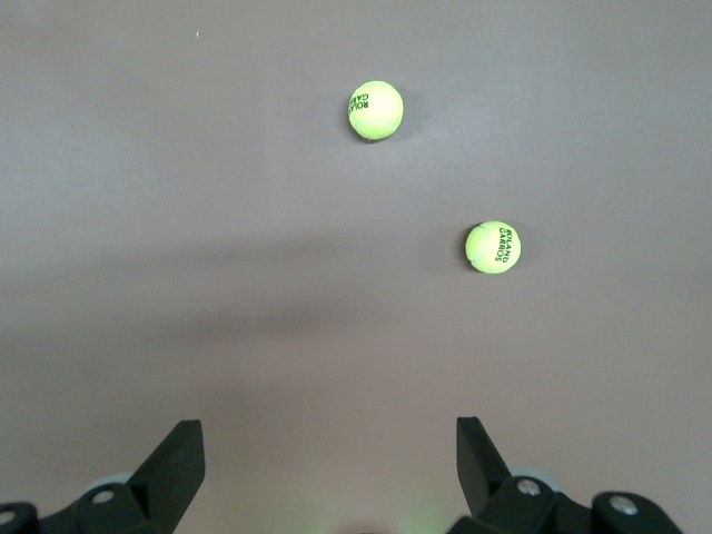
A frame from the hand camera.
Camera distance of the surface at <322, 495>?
26.8in.
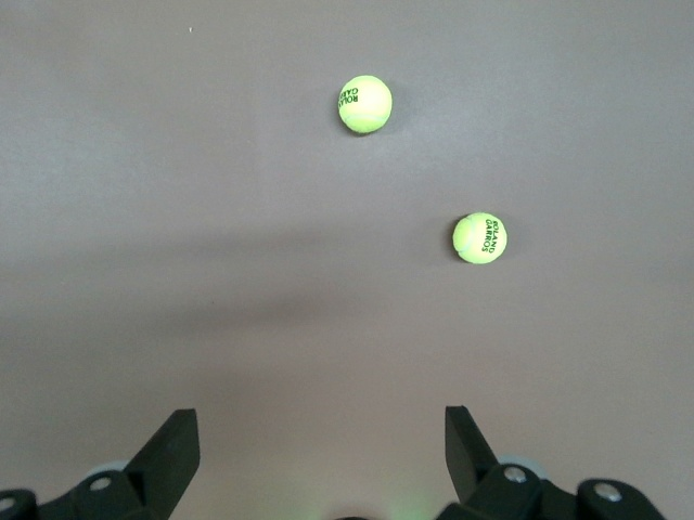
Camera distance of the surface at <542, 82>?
21.8in.
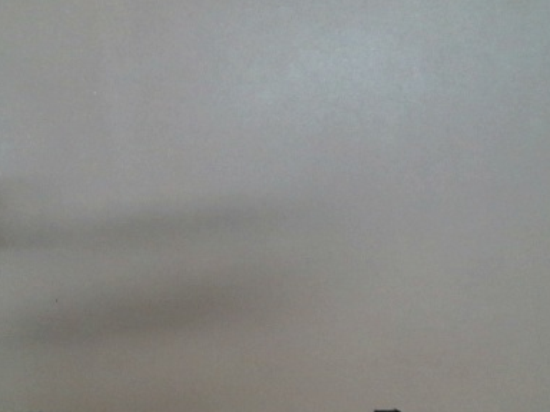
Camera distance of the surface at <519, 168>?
23.9in.
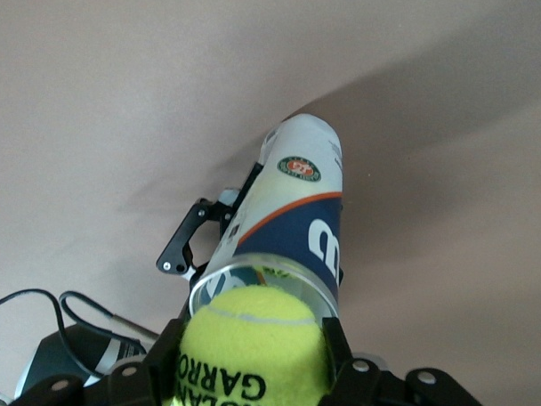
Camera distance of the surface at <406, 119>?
12.1in.
